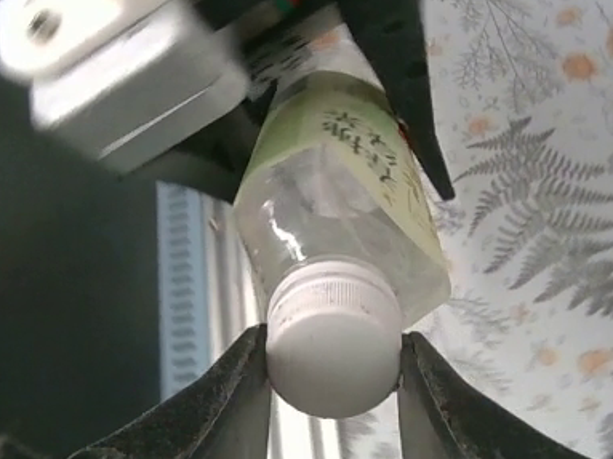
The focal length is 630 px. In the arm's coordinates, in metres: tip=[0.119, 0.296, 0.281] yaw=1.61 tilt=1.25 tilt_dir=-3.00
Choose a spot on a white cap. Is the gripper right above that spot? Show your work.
White cap: at (335, 312)
Where the gripper would land: (336, 342)
Offset right in the picture ≈ 0.007 m
Offset up in the picture ≈ 0.001 m
Picture right, in the arm's axes = (cos(yaw), sin(yaw)) = (cos(1.61), sin(1.61)) = (-0.039, 0.999)
Picture up, in the arm's axes = (-sin(yaw), cos(yaw)) = (-0.999, -0.039)
Move = offset right * picture right + offset up * picture up = 0.007 * (-0.039, 0.999) + 0.001 * (-0.999, -0.039) = (-0.001, 0.007) m
Target = tip + move = (0.119, 0.296) + (-0.001, 0.007) = (0.118, 0.303) m
Distance to move = sqrt((-0.001)^2 + 0.007^2) = 0.007 m
Lined up (within 0.02 m)? 0.007 < 0.02, so yes
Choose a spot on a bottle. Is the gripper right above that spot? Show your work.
Bottle: at (332, 211)
Where the gripper would land: (336, 342)
Offset right in the picture ≈ 0.000 m
Offset up in the picture ≈ 0.032 m
Picture right, in the arm's axes = (cos(yaw), sin(yaw)) = (cos(1.61), sin(1.61)) = (-0.039, 0.999)
Picture up, in the arm's axes = (-sin(yaw), cos(yaw)) = (-0.999, -0.039)
Move = offset right * picture right + offset up * picture up = 0.000 * (-0.039, 0.999) + 0.032 * (-0.999, -0.039) = (-0.032, -0.001) m
Target = tip + move = (0.119, 0.296) + (-0.032, -0.001) = (0.087, 0.295) m
Distance to move = sqrt((-0.032)^2 + (-0.001)^2) = 0.032 m
Lined up (within 0.02 m)? 0.032 >= 0.02, so no
